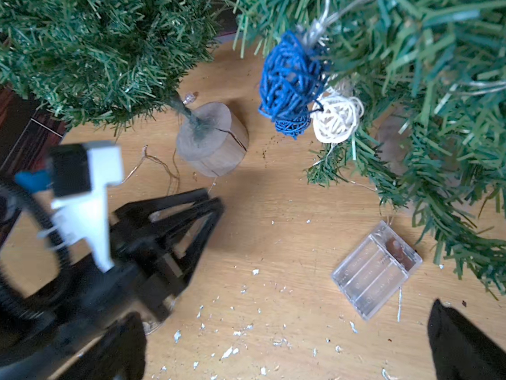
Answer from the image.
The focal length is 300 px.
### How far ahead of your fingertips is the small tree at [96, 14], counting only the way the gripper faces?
237 millimetres.

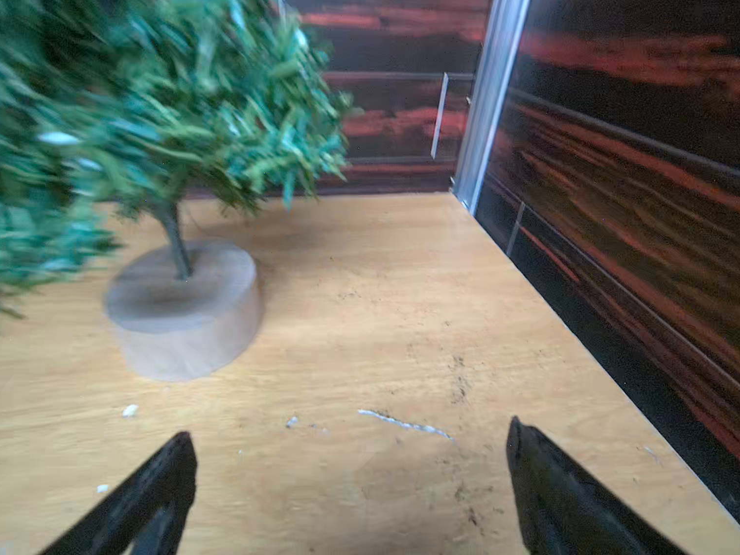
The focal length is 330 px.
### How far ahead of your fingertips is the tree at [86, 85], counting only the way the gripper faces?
84 millimetres.

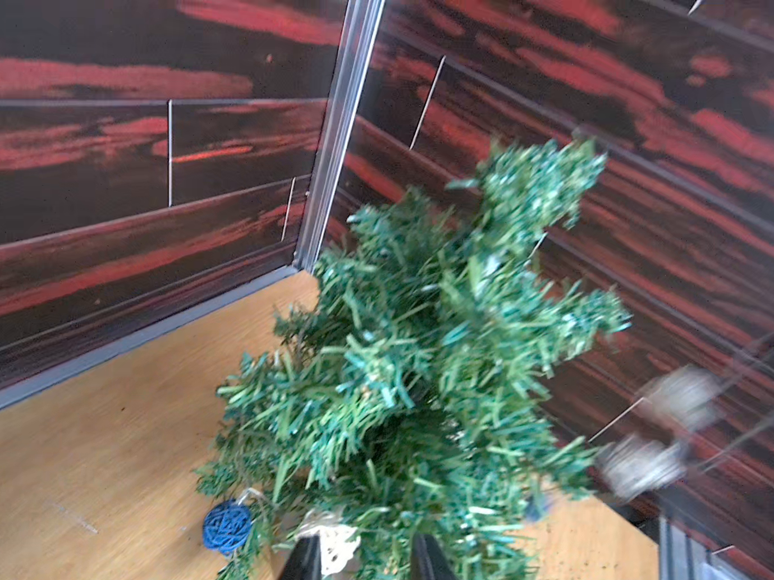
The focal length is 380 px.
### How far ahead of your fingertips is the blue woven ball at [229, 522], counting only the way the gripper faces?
104 millimetres.

